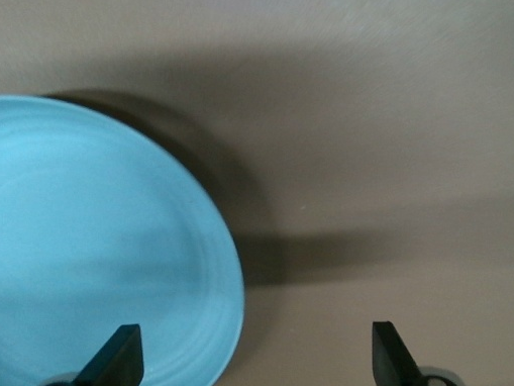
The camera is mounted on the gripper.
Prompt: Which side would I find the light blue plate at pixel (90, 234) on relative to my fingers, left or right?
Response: Left.

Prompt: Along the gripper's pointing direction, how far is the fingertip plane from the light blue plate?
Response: 6.2 centimetres.

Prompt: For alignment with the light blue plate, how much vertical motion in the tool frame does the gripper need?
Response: 2.5 centimetres up.

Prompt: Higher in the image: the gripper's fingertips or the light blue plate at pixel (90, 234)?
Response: The light blue plate at pixel (90, 234).

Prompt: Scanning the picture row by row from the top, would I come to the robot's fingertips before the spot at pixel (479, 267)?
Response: No.

